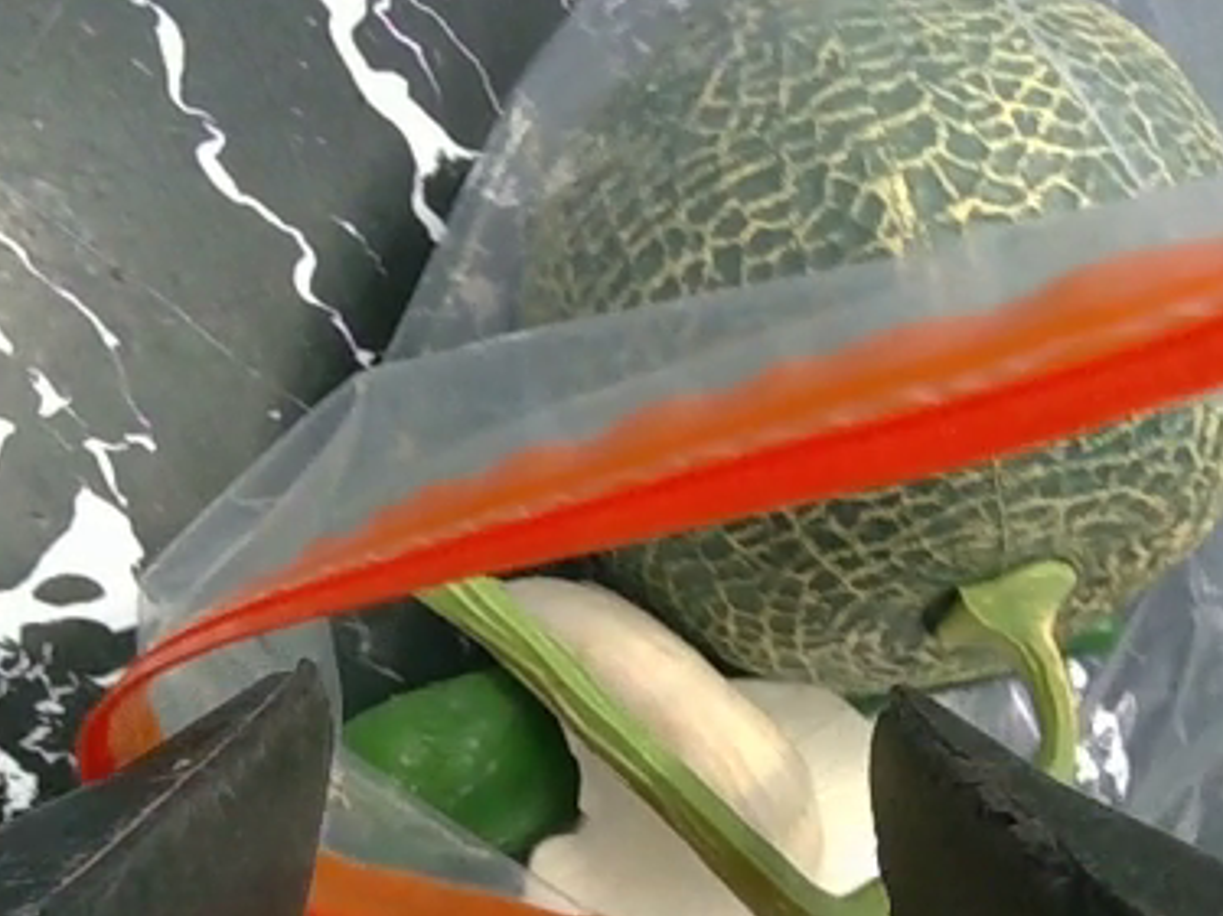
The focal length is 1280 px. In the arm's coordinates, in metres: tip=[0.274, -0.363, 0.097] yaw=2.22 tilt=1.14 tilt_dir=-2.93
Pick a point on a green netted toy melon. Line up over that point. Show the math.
Green netted toy melon: at (849, 112)
Going straight down, the gripper lands at: (260, 694)
Error right in the image ≈ 0.031 m
Error up in the image ≈ 0.078 m
Image right, in the arm's axes = (cos(yaw), sin(yaw)) = (cos(2.22), sin(2.22)) = (-0.605, 0.797)
Image up, in the arm's axes = (-sin(yaw), cos(yaw)) = (-0.797, -0.605)
Move = error right · image right + error up · image up = 0.031 · (-0.605, 0.797) + 0.078 · (-0.797, -0.605) = (-0.081, -0.022) m
Goal = tip + move = (0.274, -0.363) + (-0.081, -0.022) = (0.193, -0.385) m
Length of the move = √((-0.081)² + (-0.022)²) = 0.084 m
Lined up to begin with (within 0.02 m)? 0.084 ≥ 0.02, so no
